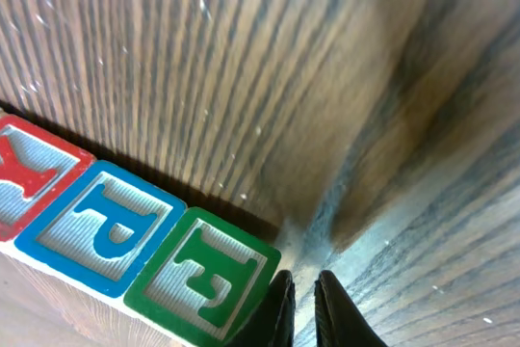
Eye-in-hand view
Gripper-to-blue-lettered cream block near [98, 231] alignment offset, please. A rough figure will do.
Left by 6 centimetres / up by 2 centimetres.

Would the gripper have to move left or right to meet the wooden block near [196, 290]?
Left.

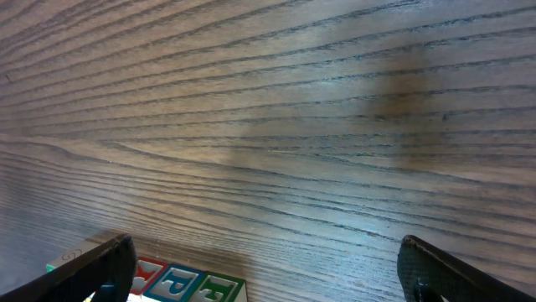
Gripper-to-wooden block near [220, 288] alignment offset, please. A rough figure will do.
Left by 3 centimetres / down by 8 centimetres.

